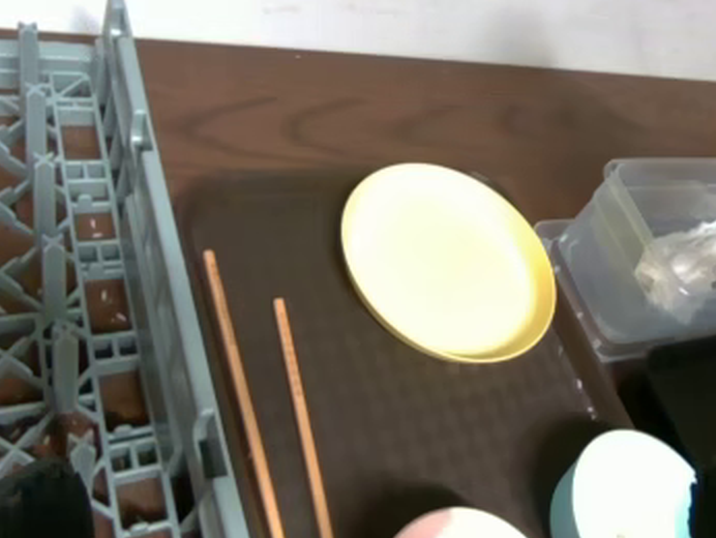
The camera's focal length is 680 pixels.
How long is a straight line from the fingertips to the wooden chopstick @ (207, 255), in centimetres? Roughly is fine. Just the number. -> 39
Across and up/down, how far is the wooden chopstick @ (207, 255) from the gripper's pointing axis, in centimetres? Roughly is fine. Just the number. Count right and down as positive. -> [-12, 13]
